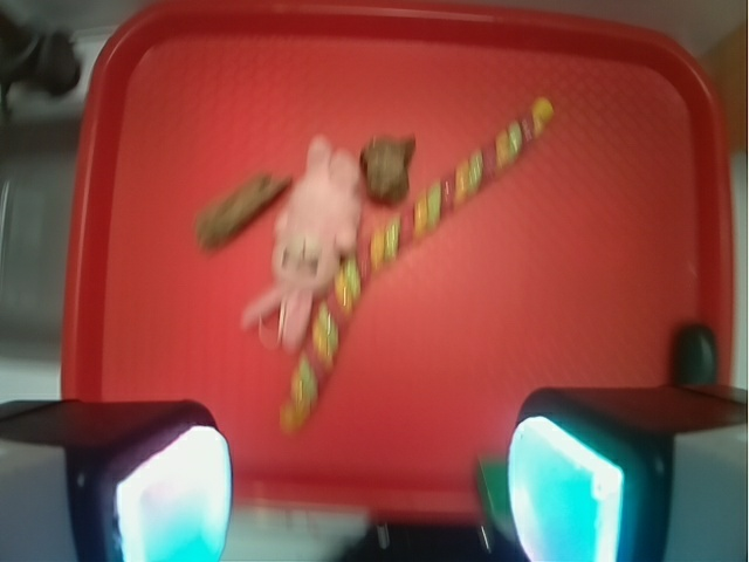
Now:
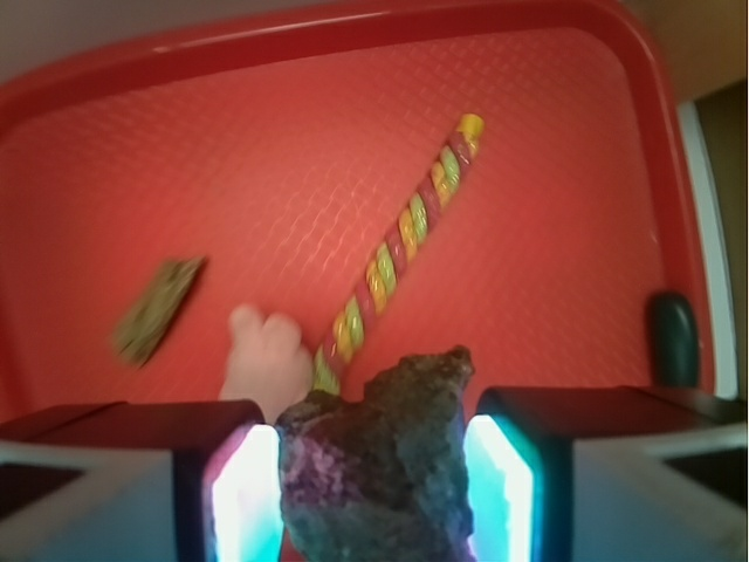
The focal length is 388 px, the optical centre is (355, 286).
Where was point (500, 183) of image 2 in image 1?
[555, 179]
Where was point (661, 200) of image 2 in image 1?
[703, 234]
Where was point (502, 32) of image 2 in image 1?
[584, 57]
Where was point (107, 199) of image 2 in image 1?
[226, 113]
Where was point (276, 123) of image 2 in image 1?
[376, 86]
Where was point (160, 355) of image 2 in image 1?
[229, 246]
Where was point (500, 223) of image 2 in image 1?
[547, 213]
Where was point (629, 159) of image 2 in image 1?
[678, 190]
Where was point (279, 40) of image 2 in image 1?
[395, 22]
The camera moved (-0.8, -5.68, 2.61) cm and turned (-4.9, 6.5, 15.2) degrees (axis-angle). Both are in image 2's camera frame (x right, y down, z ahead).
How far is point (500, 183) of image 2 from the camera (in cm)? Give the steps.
Same point in image 1: (555, 179)
Lens distortion: small
Corrected for the turn = (555, 179) rotated by (4.9, -6.5, -15.2) degrees = (470, 106)
Shift in y = 106 - 183 = -77 px
Pixels from centre = 106 - 286 = -180 px
Depth = (focal length × move down - pixels from centre × move ahead) / shift = (388 × (-5.68) - (-180) × 2.61) / (-77) = (-2203.84 - (-469.8)) / (-77) = -1734.04 / (-77) = 22.5 cm
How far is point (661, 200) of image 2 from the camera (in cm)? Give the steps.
Same point in image 1: (703, 234)
Lens distortion: too large to triangulate
Depth ≈ 22.4 cm
